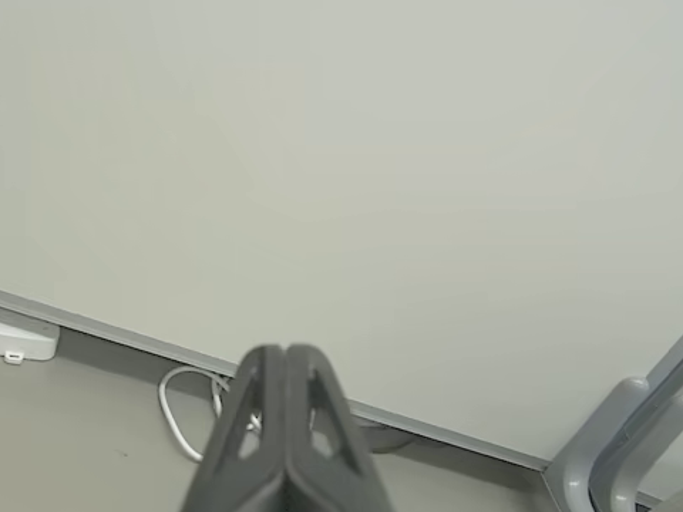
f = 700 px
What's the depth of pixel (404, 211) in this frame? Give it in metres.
~0.731 m
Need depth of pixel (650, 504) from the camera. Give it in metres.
~0.980 m
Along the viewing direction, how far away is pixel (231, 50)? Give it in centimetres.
~64.0 cm
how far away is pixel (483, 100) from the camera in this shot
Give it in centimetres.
~68.1 cm
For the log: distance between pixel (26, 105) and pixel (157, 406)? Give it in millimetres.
~364 mm
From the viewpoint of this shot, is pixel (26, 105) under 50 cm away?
Nope
